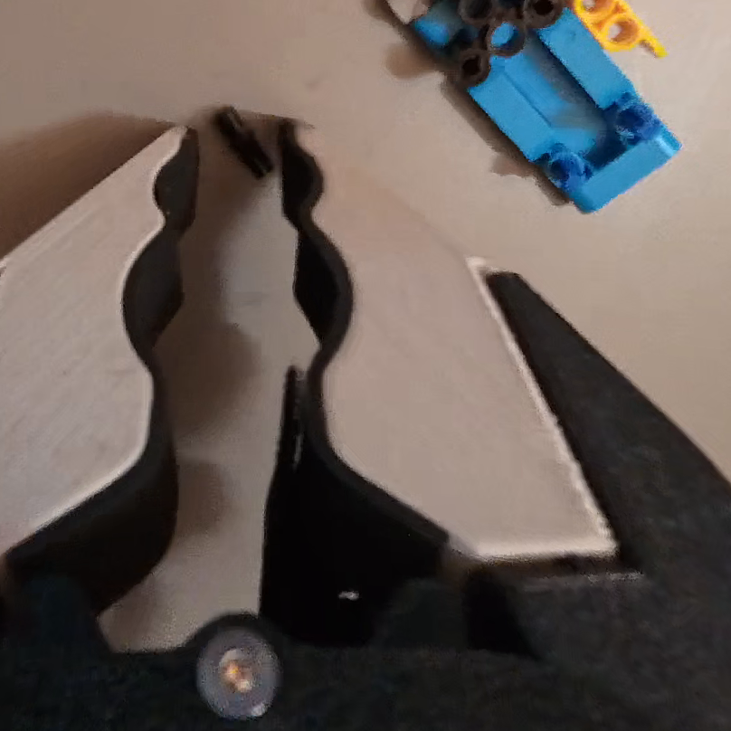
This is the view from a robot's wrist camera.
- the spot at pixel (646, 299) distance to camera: 18 cm.
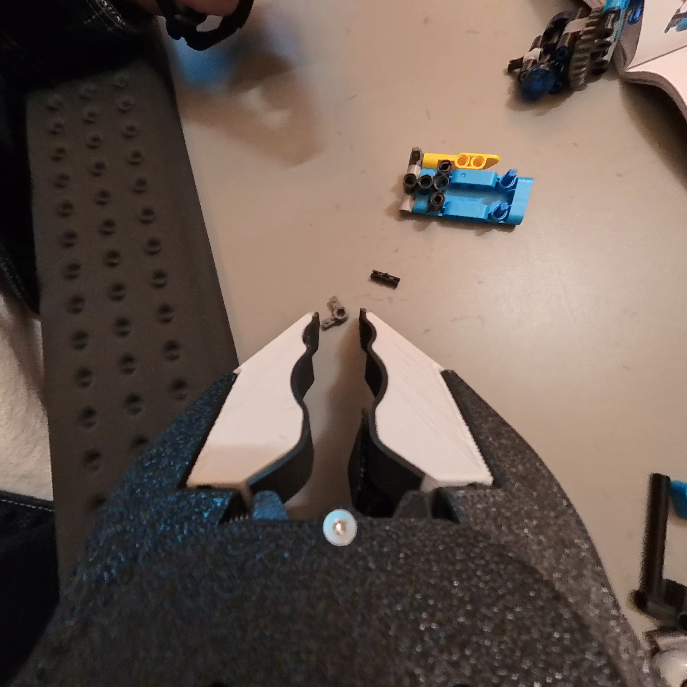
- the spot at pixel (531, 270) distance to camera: 15 cm.
